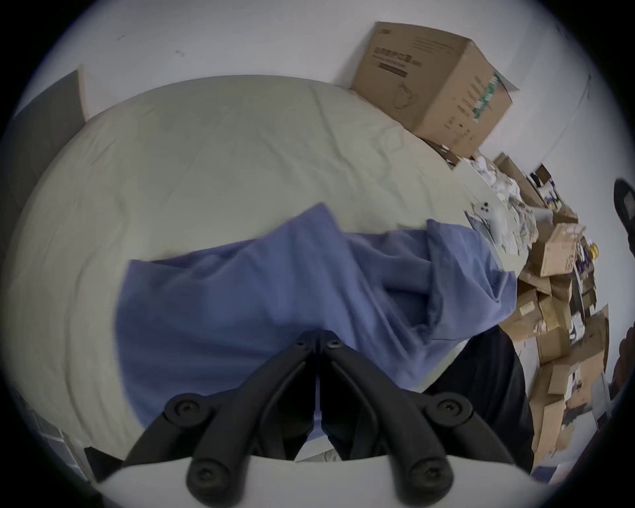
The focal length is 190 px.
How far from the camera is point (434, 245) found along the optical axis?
0.195 metres

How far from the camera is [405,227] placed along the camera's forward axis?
24.0cm

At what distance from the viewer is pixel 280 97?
407 mm

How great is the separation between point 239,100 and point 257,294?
49.9cm

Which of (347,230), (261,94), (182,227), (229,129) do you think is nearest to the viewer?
(182,227)

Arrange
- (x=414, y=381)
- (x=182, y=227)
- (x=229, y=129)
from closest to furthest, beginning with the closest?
1. (x=414, y=381)
2. (x=182, y=227)
3. (x=229, y=129)

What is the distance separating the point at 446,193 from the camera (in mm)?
357

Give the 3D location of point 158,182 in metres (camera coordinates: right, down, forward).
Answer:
(-0.202, -0.092, 0.171)

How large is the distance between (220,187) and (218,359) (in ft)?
0.583

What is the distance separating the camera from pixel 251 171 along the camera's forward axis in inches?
8.48

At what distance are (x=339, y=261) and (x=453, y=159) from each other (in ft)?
2.587

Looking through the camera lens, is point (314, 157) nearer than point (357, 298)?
No

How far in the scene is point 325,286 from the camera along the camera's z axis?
15.1 centimetres

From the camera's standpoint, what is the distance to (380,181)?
0.281 meters

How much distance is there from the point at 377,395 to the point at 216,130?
387mm

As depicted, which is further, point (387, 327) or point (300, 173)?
point (300, 173)

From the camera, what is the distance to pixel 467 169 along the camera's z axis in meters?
0.433

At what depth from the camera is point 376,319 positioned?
0.154m

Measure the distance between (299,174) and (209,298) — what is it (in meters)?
0.185

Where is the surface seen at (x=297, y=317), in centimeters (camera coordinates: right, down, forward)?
(-1.6, 4.8, 14.0)

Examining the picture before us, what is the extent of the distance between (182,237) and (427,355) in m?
0.262

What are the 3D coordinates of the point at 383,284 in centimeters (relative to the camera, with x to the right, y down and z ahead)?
(6.5, 3.0, 17.7)

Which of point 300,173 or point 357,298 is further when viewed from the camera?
point 300,173
